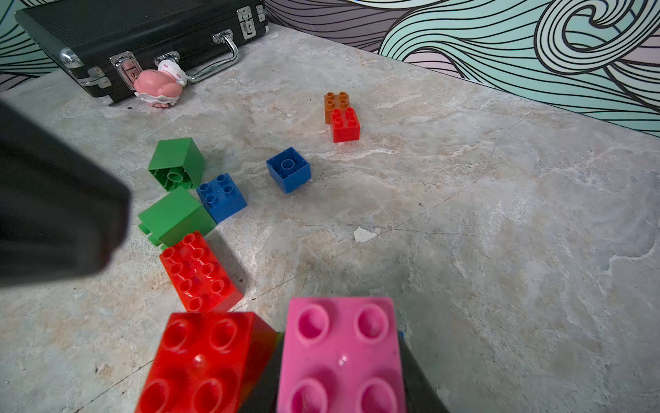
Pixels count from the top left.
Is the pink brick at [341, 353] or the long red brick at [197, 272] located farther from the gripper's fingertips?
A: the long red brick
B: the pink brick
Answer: A
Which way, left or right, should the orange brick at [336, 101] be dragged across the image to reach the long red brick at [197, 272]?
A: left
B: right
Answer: A
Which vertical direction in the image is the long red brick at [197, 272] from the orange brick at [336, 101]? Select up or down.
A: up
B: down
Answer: B
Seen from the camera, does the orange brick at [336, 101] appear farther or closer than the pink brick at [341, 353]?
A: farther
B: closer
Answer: A
